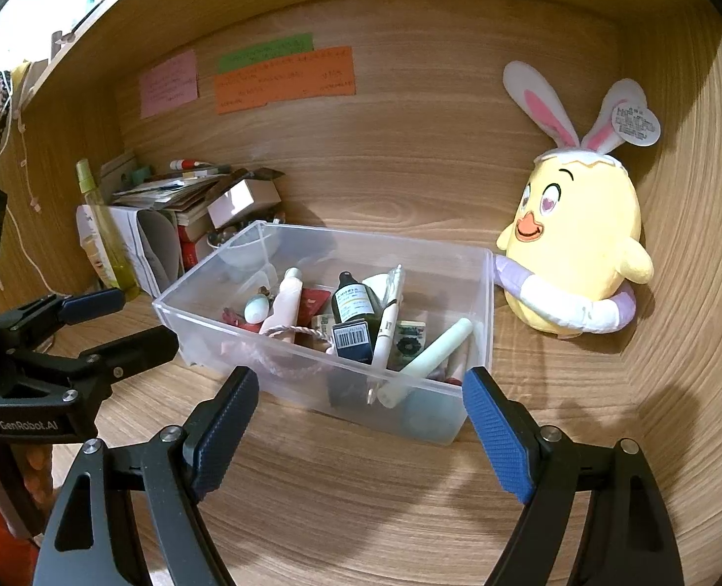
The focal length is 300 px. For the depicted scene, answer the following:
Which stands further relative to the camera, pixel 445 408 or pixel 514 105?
pixel 514 105

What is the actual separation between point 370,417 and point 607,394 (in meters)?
0.216

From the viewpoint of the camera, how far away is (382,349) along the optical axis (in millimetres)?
217

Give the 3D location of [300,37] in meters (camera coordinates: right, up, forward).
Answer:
(-0.072, 0.310, 0.266)

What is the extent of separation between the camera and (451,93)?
274mm

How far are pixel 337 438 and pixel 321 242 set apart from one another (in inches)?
7.71

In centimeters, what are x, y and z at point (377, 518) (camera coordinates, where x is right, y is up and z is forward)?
(1.0, -14.0, 15.1)

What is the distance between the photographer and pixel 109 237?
1.007ft

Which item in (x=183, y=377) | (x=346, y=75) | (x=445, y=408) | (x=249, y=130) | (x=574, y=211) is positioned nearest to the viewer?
(x=445, y=408)

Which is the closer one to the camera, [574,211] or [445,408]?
[445,408]

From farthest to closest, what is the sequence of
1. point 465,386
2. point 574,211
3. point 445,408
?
point 574,211
point 445,408
point 465,386

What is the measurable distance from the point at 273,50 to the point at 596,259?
41.5cm

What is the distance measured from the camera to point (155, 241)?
0.318 m

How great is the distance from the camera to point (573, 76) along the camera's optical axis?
0.209 metres

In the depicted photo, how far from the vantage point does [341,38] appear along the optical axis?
0.855 ft

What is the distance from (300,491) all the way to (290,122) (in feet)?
1.291

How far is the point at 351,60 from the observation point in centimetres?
27.7

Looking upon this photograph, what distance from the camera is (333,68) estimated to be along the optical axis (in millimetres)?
287

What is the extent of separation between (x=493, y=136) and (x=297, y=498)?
38.7cm

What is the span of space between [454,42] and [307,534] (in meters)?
0.452

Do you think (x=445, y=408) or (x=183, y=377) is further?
(x=183, y=377)

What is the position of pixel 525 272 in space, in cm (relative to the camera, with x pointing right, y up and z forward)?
(13.1, 1.6, 21.7)

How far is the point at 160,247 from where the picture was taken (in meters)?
0.327
